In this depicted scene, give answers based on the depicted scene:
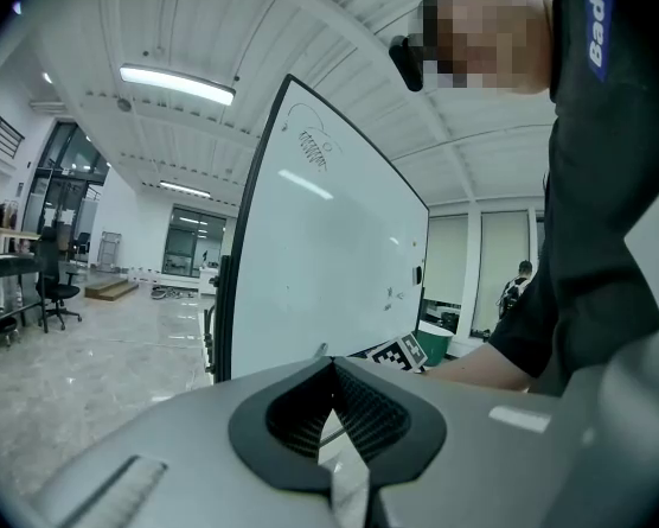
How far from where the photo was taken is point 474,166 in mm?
1836

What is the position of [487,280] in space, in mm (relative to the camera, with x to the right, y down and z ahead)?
(2452, 243, 2218)

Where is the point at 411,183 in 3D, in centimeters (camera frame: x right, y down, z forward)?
(138.8, -137.3, 272.4)

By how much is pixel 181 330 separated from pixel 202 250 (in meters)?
2.473

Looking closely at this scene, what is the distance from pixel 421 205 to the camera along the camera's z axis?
1.049 meters

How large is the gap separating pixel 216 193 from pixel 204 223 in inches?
31.65

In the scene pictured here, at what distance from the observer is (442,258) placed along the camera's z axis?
2.825 m

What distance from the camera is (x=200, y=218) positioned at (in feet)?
12.534

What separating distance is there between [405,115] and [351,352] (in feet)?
7.197

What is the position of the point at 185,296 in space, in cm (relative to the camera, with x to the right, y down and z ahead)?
(-356.1, 77.2, 366.7)

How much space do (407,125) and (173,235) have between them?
5147 millimetres

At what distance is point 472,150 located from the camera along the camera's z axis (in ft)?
5.204

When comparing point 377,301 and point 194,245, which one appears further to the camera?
point 194,245

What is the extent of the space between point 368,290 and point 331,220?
315 mm

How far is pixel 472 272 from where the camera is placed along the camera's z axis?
233.9 centimetres

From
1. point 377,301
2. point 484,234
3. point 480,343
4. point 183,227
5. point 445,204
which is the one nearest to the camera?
point 377,301

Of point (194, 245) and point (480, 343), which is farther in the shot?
point (194, 245)

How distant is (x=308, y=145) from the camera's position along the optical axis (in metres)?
0.454

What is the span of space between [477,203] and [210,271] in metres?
5.771

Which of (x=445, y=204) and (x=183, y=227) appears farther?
(x=183, y=227)

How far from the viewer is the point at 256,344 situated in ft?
1.273

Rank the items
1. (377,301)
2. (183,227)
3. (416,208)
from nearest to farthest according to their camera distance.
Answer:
(377,301), (416,208), (183,227)

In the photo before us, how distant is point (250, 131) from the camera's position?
1961 mm
